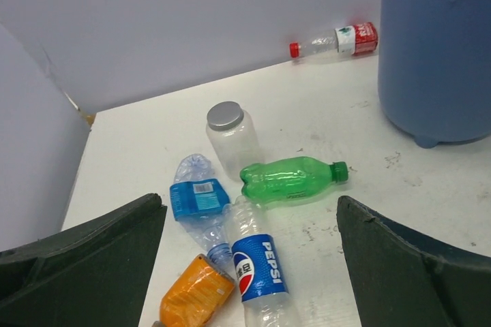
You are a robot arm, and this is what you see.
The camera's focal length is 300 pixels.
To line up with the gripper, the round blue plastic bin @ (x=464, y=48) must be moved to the left in this image.
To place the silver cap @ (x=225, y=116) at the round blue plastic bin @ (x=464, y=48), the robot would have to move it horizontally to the right in the image.
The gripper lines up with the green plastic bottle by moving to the right.
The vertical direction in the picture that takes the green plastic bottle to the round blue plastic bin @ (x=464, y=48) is up.
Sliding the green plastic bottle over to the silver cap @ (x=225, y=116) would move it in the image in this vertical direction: up.
